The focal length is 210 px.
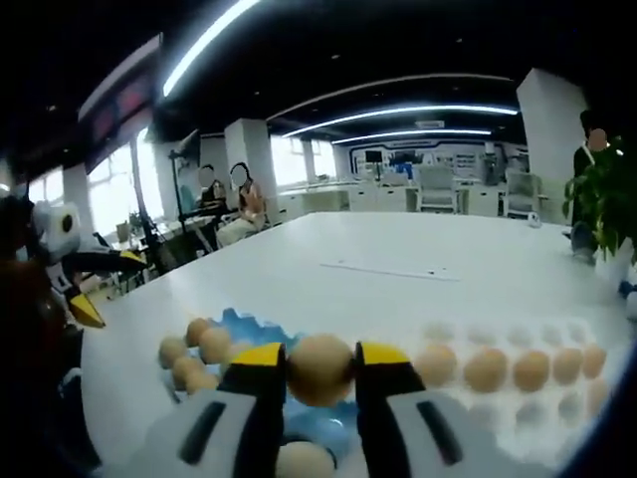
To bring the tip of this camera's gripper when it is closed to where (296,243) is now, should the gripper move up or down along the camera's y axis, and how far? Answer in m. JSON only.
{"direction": "up", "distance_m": 0.063}

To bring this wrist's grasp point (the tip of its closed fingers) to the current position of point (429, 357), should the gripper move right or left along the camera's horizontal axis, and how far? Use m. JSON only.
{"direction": "right", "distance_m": 0.078}

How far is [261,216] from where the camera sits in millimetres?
2228

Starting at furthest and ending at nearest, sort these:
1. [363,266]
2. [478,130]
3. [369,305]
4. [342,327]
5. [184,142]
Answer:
1. [478,130]
2. [184,142]
3. [363,266]
4. [369,305]
5. [342,327]

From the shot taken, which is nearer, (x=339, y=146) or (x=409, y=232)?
(x=409, y=232)

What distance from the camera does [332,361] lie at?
0.09m

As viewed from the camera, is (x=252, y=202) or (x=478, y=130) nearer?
(x=252, y=202)

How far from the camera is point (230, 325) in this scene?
261mm

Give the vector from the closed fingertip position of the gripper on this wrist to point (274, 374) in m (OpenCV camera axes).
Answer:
(-0.030, -0.004, -0.058)

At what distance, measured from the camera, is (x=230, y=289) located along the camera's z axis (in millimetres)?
402

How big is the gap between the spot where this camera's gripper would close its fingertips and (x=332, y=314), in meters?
0.17

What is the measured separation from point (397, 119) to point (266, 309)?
6502 mm

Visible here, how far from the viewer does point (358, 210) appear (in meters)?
2.67

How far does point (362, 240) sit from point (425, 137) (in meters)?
6.70

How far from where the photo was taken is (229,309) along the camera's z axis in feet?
0.90

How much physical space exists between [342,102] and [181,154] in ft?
11.89

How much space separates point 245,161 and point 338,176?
10.486 ft

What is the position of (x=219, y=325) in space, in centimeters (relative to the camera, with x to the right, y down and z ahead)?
(-14.5, 11.3, 25.8)

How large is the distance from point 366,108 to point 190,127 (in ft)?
13.17

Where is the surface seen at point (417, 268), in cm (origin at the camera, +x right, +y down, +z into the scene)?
(19.3, 4.5, 38.7)

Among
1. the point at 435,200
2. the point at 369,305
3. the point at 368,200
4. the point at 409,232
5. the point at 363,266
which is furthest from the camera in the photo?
the point at 368,200

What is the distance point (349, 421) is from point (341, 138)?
6.91 m

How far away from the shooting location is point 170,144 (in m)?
3.37

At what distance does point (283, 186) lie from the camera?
17.708 ft

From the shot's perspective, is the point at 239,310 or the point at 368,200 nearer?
the point at 239,310

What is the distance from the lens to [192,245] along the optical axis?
6.078 ft

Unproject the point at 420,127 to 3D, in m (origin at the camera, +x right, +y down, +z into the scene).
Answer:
(2.896, -3.440, 4.892)
